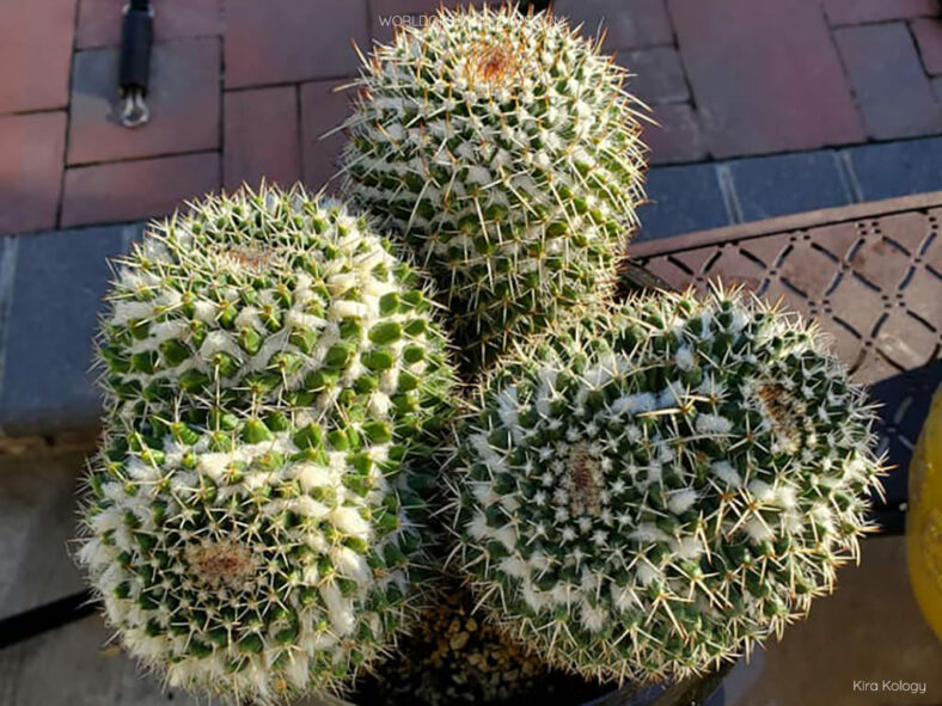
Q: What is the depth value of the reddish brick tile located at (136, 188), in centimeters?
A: 167.4 centimeters
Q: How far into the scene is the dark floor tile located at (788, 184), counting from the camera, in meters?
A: 1.675 meters
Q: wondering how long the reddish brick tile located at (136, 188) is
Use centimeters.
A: 18.1 centimeters
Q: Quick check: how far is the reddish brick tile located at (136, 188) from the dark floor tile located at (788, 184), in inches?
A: 29.2 inches
